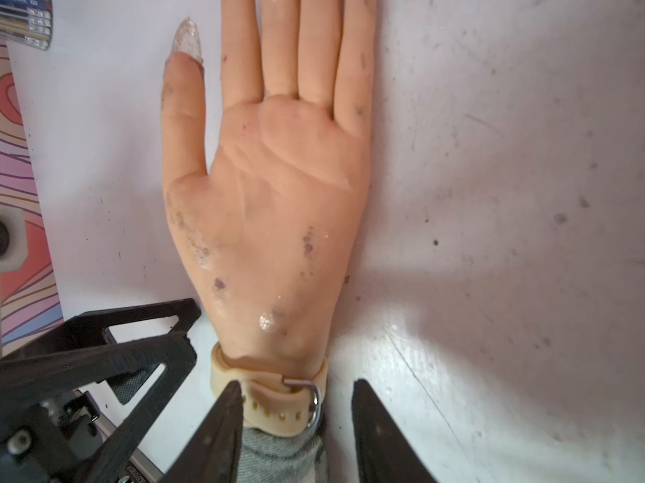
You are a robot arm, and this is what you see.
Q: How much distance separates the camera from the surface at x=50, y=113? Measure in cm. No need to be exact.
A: Seen from the camera, the surface at x=50, y=113 lies at a depth of 33 cm.
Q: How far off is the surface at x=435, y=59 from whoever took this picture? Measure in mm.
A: The z-distance from the camera to the surface at x=435, y=59 is 95 mm.
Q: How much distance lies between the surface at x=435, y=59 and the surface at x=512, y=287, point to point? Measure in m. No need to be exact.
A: The Euclidean distance from the surface at x=435, y=59 to the surface at x=512, y=287 measures 0.08 m.
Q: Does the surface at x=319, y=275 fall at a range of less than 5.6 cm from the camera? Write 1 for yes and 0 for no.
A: 0
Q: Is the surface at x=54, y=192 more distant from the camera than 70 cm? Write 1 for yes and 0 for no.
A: 0
